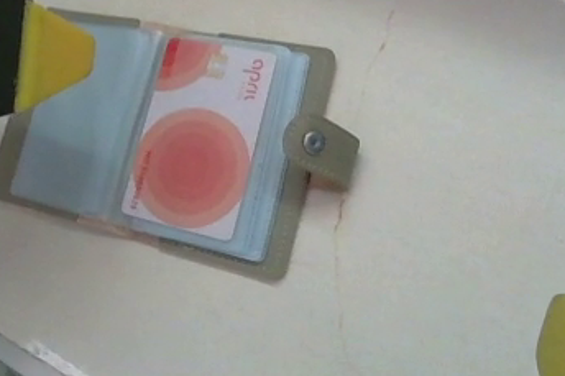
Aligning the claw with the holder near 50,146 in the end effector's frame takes 0.083m left and 0.093m down.
